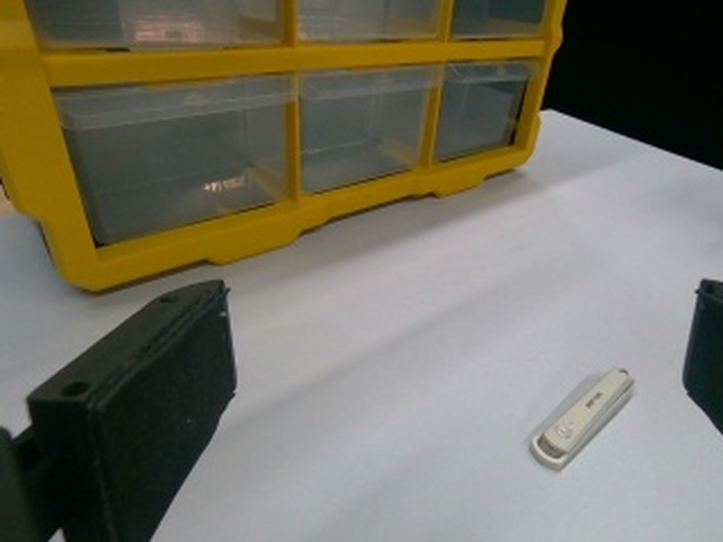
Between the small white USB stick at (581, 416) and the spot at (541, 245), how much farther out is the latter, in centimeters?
14.4 cm
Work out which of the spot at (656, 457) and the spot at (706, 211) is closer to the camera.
The spot at (656, 457)
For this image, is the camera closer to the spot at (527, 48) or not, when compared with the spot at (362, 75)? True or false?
False
